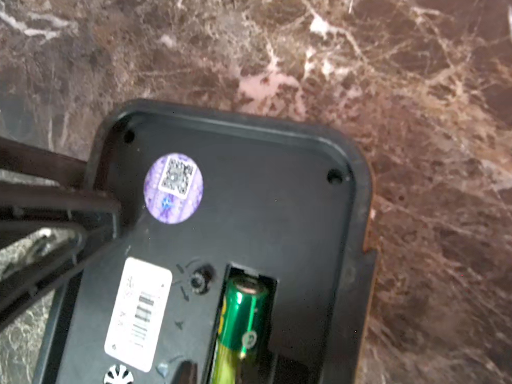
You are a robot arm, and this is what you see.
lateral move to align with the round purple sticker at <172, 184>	1.5 cm to the left
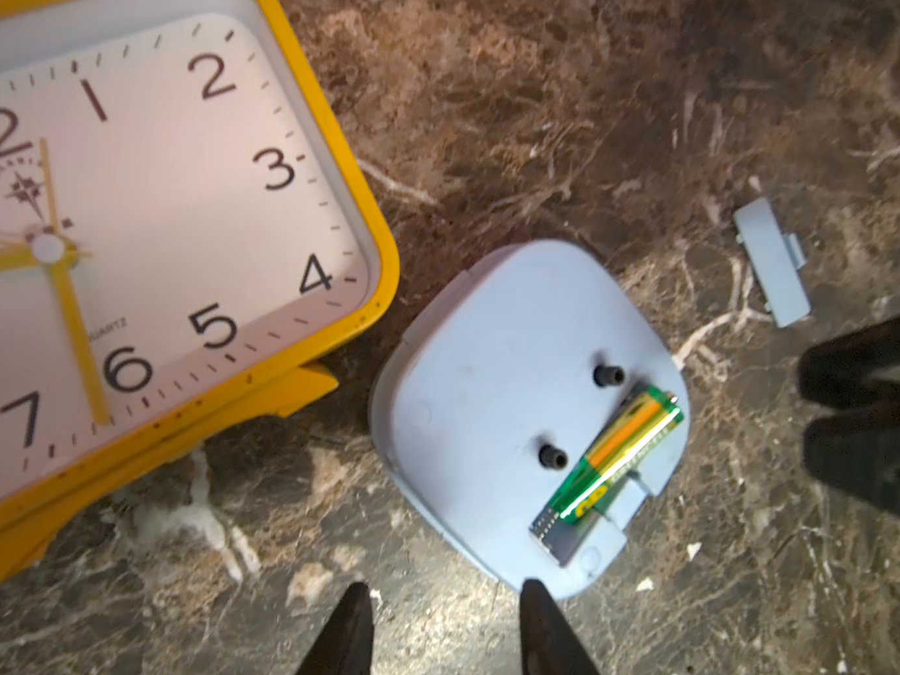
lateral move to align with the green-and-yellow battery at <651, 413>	6.5 cm to the right
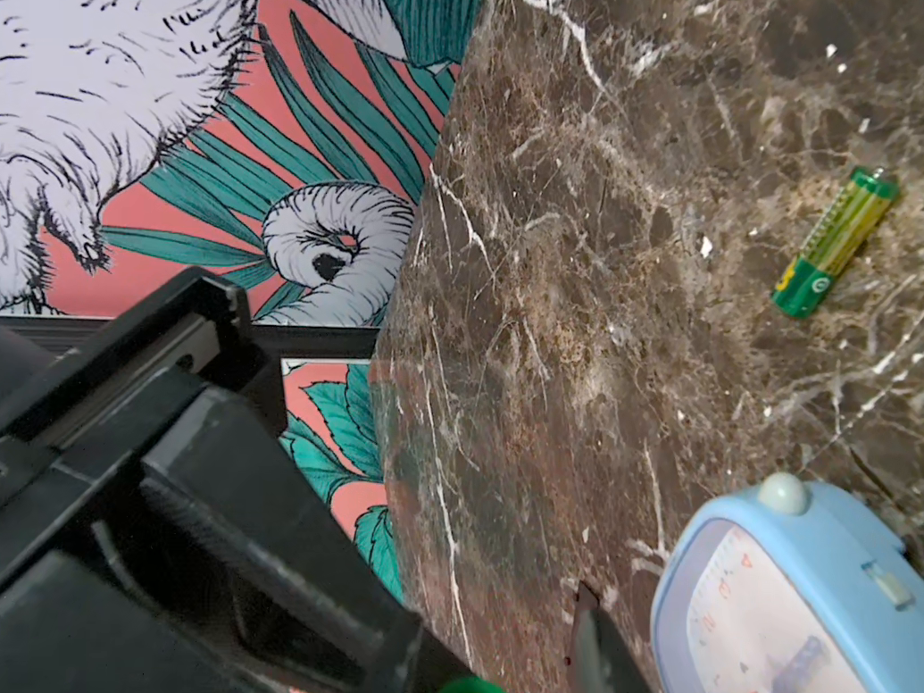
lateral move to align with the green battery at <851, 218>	10.7 cm to the right
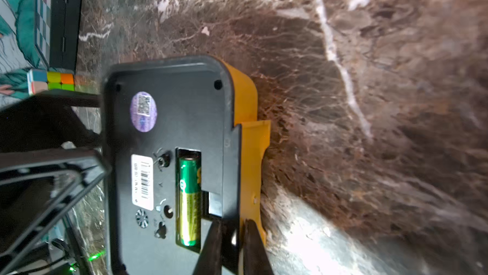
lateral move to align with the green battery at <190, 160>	2.3 cm to the left
